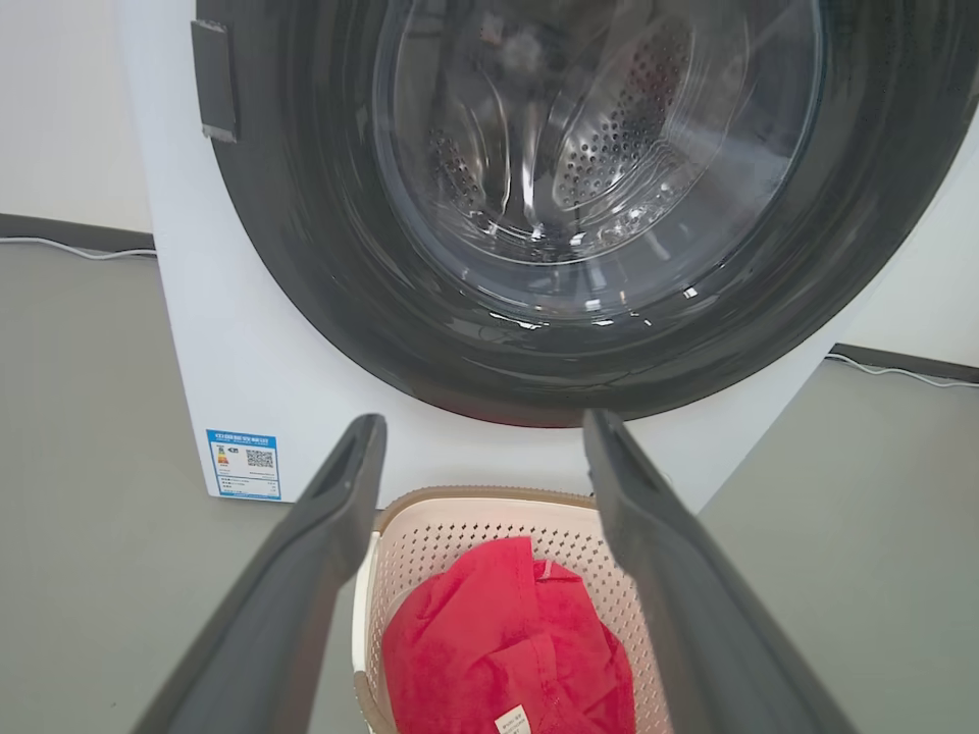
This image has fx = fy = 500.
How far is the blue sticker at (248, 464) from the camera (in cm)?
57.3
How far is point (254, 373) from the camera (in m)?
0.463
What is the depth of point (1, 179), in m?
0.912
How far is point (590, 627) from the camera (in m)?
0.497
